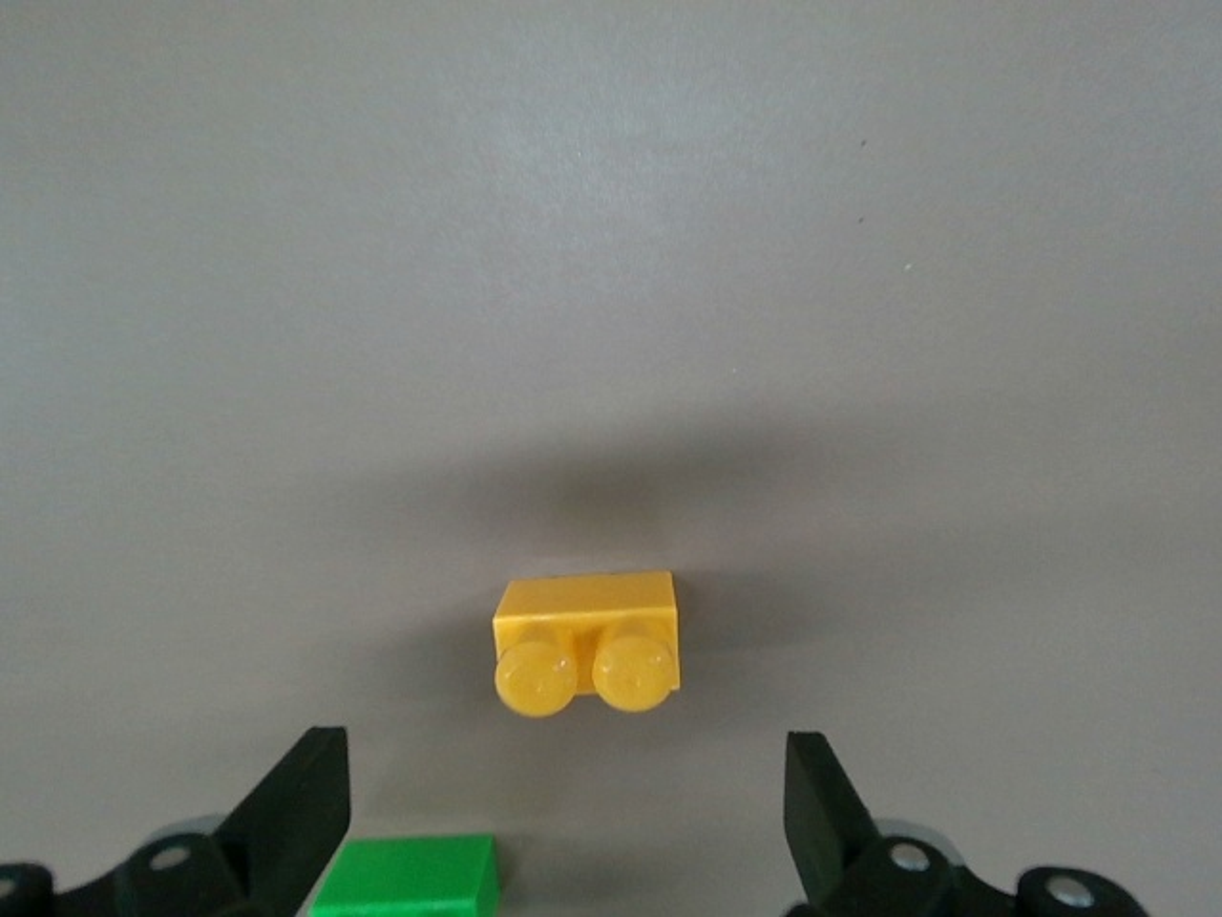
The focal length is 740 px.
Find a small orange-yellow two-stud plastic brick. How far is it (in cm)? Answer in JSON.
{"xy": [575, 635], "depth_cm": 25.4}
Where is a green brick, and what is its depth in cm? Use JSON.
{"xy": [388, 877], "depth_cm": 29.0}
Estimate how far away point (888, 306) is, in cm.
26.1
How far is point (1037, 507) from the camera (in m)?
0.278
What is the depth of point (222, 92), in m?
0.246
